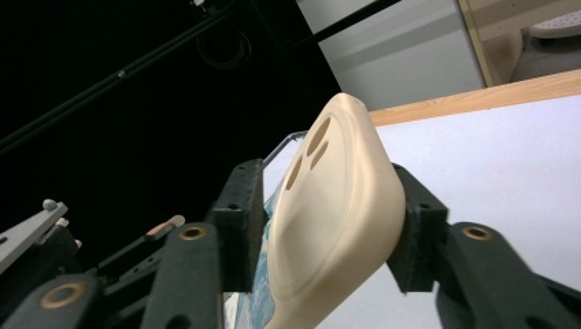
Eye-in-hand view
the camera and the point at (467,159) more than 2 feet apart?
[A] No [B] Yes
[A]
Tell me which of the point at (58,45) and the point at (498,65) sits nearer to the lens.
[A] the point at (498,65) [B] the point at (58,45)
[B]
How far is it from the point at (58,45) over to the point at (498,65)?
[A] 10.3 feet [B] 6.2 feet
[B]
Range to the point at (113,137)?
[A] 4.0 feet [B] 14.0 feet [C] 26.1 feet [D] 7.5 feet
[A]
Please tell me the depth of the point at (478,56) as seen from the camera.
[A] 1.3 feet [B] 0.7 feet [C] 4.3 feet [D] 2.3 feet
[C]
